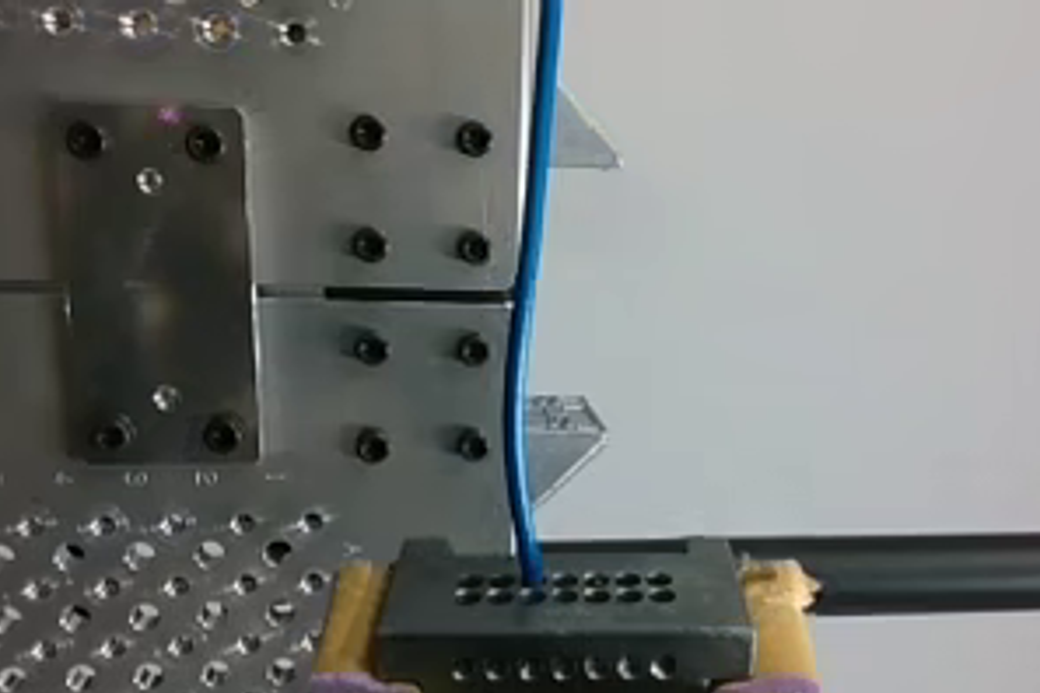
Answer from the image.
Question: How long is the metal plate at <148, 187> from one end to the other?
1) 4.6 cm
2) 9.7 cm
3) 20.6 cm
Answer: 2

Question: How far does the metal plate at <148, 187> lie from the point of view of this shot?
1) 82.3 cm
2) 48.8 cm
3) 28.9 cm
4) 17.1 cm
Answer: 3

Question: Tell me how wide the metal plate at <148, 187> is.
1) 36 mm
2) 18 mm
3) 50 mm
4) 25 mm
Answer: 3

